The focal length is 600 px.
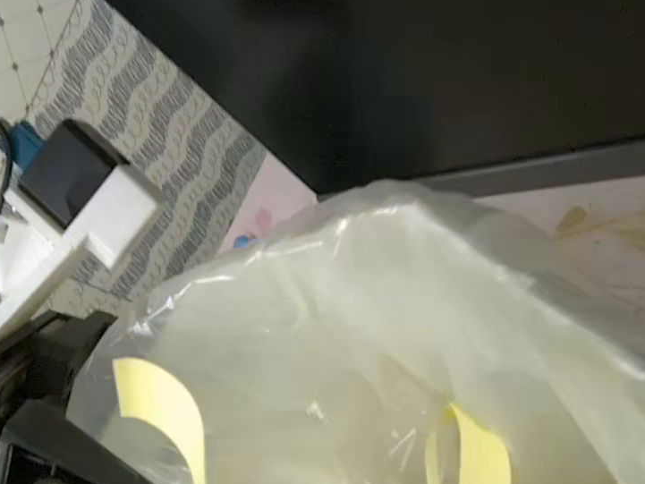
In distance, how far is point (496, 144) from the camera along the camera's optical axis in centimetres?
24.6

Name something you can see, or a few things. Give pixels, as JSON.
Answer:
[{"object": "note", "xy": [175, 420]}]

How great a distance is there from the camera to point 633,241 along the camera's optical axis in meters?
0.422

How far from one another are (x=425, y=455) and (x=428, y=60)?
15.0cm

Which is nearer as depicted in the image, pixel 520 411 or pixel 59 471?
pixel 59 471

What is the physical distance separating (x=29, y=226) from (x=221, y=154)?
57.8cm

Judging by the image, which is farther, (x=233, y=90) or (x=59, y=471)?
(x=233, y=90)

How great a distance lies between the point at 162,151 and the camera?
72.1cm

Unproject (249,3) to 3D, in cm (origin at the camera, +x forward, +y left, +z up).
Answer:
(21.8, 2.8, 7.9)

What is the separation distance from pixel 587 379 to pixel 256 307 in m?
0.104

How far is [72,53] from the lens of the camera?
2.047ft

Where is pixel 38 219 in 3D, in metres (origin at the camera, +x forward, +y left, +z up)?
(0.198, 0.101, 0.008)

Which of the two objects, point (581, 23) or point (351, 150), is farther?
point (351, 150)

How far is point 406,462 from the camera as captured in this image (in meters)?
0.271

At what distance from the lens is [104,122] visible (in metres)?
0.668

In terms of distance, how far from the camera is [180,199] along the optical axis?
2.478 feet

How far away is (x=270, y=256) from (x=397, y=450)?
0.127 meters

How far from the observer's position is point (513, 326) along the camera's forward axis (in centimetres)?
14.0
